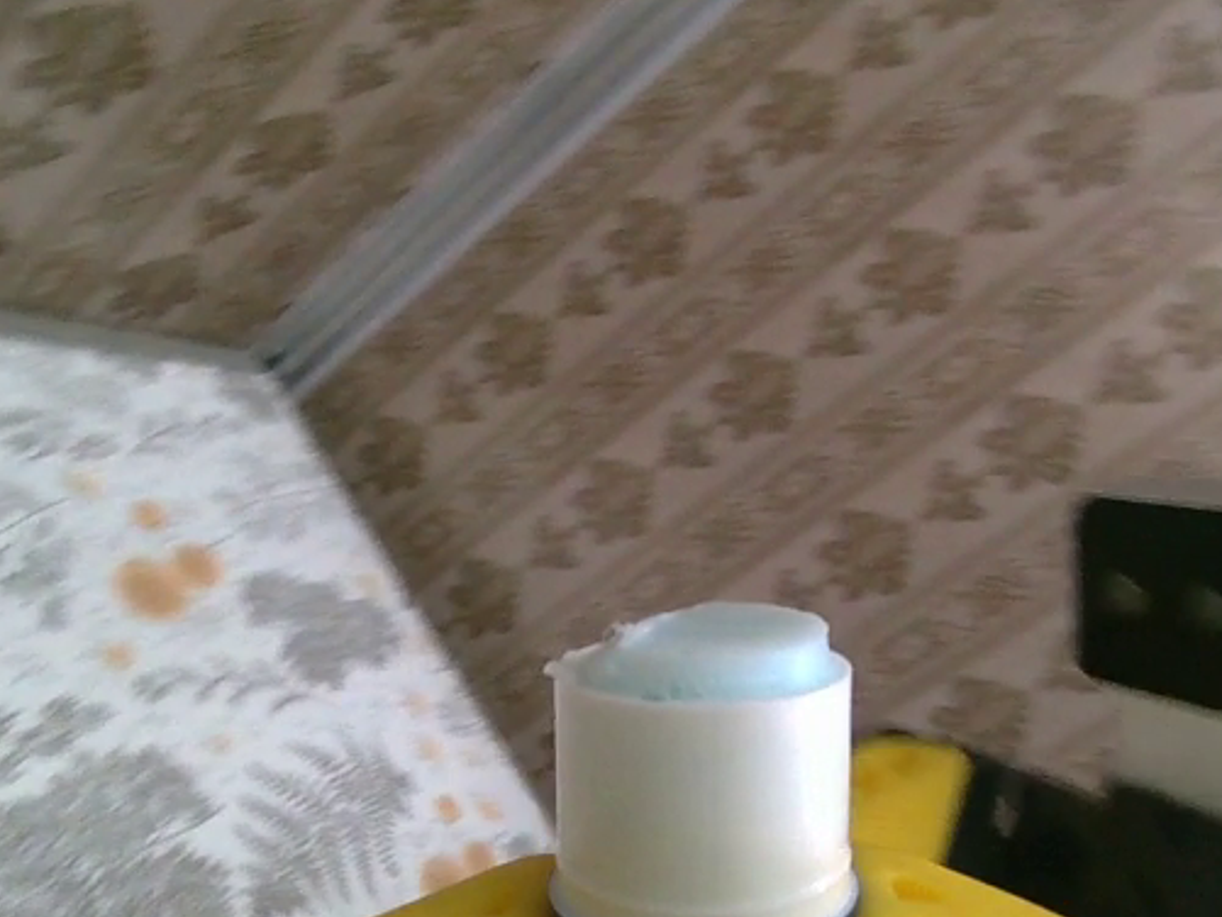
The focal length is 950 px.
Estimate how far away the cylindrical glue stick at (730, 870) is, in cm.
7.1
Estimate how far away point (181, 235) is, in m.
0.612
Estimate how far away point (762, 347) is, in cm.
68.5
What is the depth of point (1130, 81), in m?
0.603
